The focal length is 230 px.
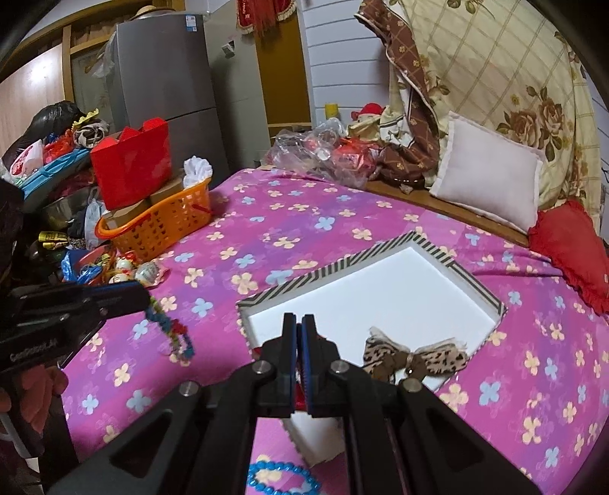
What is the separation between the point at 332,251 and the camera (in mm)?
429

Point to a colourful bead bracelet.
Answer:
(171, 331)

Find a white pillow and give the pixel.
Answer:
[491,175]

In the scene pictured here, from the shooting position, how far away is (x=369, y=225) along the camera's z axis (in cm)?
48.1

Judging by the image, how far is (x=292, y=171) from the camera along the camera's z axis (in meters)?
0.77

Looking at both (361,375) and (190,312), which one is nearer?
(361,375)

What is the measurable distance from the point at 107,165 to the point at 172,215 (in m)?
0.20

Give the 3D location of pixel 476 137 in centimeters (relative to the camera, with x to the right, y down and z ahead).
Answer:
(64.1, -43.2, 54.3)

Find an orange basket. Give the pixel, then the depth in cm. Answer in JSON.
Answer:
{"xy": [160, 224], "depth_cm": 47.1}

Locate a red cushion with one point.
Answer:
(571, 247)

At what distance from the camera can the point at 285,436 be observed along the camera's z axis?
194 mm

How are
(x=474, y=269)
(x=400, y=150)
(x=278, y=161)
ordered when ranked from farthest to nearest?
(x=278, y=161) → (x=400, y=150) → (x=474, y=269)

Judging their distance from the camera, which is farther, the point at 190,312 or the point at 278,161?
the point at 278,161

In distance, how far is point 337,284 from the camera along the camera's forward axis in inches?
13.88

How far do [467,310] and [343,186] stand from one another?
0.51m

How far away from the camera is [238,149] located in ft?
5.16

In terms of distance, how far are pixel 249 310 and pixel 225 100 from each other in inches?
66.46

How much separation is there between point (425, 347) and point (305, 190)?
552mm

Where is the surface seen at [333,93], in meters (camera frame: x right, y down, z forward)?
(0.192, -0.809, 0.909)

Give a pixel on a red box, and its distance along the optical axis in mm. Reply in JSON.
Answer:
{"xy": [131, 160], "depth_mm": 373}

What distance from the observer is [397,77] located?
0.60m

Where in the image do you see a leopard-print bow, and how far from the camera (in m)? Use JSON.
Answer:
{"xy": [415, 356], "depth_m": 0.220}

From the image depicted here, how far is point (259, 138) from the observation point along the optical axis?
4.547ft
